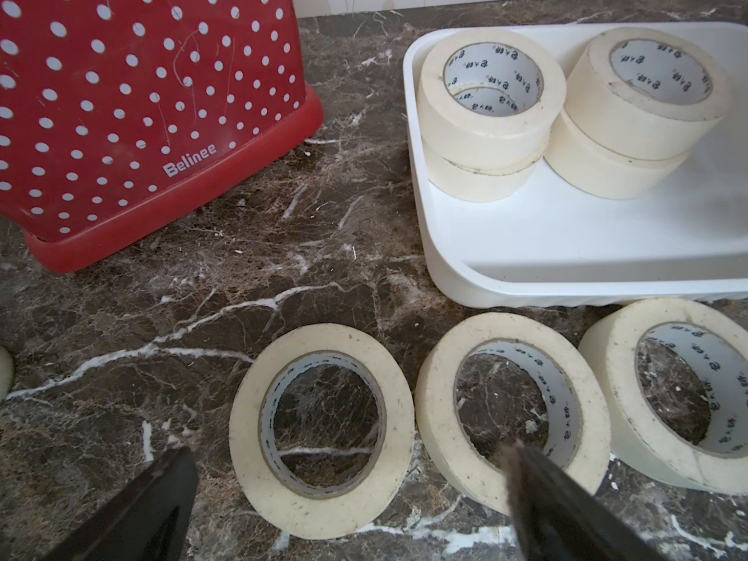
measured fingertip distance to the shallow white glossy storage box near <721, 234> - 403 mm.
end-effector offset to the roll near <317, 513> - Left 19 mm, down 108 mm and forward 48 mm.
